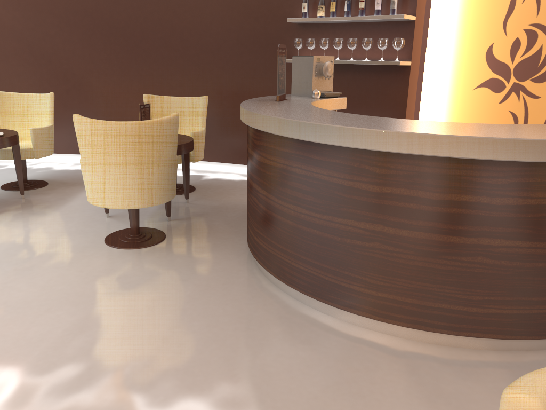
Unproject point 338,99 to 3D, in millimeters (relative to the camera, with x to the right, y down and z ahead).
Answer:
(559, -906, 4046)

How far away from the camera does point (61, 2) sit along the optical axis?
235 inches

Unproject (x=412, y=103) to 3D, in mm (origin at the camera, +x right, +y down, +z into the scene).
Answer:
(1469, -1066, 4963)

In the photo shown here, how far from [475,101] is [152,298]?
4031mm

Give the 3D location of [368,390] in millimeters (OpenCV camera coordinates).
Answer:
(427, 827, 2111)

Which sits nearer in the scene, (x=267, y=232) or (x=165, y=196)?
(x=267, y=232)

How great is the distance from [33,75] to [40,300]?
4488 millimetres

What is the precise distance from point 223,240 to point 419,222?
6.26 feet

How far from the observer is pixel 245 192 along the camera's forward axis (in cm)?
519

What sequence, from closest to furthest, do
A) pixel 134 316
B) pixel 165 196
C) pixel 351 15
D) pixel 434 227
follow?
pixel 434 227 < pixel 134 316 < pixel 165 196 < pixel 351 15

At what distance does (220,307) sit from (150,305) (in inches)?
16.5

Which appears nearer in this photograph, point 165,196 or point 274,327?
point 274,327

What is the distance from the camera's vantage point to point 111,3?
5.90 metres

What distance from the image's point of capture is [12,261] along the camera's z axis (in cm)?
336

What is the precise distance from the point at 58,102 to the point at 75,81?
384 mm

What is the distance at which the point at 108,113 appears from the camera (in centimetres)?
632

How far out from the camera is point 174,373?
2.20m

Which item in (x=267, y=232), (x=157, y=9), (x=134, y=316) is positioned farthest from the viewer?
(x=157, y=9)

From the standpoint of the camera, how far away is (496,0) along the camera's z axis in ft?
15.6

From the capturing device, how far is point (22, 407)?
197cm

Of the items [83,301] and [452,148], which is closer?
[452,148]

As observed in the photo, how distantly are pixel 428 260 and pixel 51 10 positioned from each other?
5809 mm

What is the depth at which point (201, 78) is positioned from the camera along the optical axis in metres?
5.94
